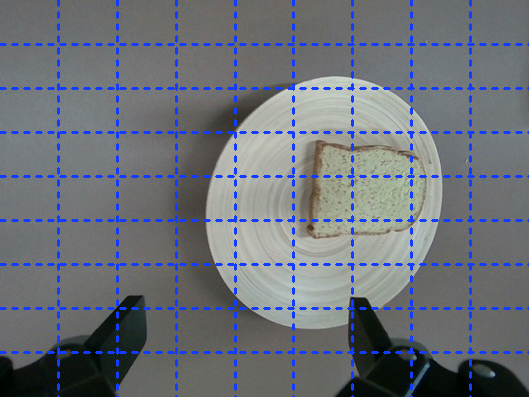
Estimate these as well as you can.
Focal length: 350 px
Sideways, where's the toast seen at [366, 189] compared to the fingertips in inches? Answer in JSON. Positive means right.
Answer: {"right_in": 5.1}
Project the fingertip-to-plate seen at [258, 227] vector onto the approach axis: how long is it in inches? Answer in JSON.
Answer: {"result_in": 9.6}
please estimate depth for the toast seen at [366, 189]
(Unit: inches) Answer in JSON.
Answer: {"result_in": 16.6}
